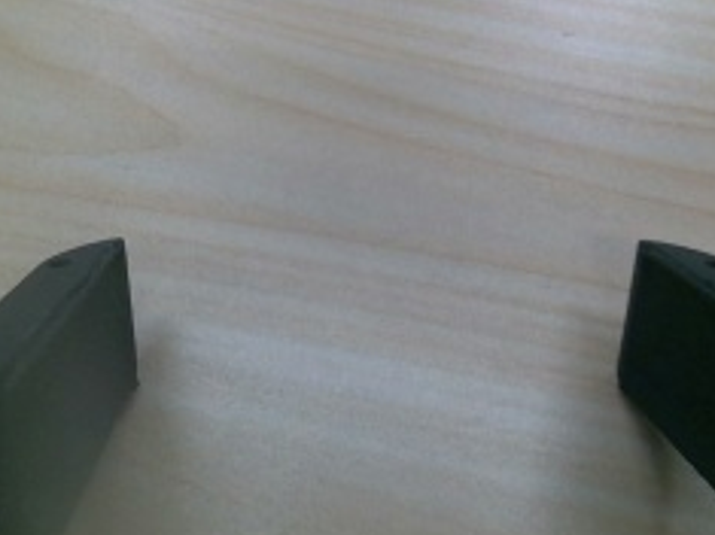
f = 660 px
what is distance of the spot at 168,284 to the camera about 114 millimeters
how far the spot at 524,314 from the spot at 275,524 about 53 millimeters
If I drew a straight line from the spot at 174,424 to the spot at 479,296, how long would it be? about 55 millimeters
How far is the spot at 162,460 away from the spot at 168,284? about 30 millimeters
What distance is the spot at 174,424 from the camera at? about 104 millimeters
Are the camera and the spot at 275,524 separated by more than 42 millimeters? yes
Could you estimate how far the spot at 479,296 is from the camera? about 117 millimeters
